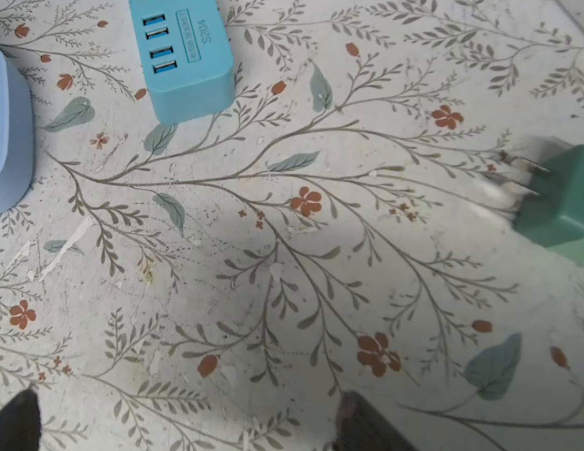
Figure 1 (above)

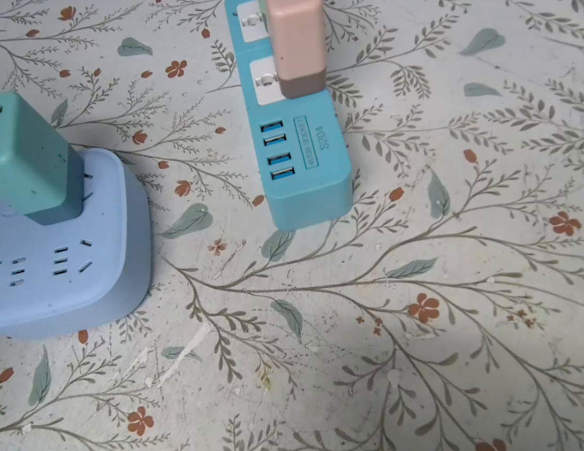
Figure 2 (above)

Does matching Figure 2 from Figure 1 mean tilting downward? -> no
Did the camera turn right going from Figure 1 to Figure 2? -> no
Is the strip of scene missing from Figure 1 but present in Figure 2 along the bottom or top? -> top
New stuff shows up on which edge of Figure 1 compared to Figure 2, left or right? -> right
